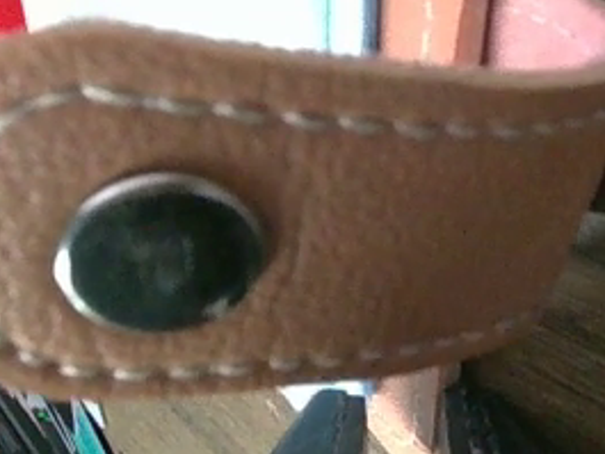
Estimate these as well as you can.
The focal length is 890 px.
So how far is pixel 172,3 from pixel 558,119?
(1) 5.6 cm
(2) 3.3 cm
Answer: 1
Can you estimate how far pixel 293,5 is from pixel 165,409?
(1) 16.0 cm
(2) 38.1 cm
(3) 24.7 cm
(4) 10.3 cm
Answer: 1
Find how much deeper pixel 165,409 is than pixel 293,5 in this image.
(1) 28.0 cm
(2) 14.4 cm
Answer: 2
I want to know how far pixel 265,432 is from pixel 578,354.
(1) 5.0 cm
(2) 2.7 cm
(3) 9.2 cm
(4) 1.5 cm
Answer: 3
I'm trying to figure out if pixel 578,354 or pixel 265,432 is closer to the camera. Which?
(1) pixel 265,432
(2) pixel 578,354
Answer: 2
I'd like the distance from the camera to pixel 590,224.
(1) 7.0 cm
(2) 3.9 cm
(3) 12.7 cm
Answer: 1
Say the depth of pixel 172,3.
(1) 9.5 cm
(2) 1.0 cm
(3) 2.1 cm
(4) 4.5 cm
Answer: 1
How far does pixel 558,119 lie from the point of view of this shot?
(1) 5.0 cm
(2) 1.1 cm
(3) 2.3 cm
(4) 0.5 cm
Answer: 1
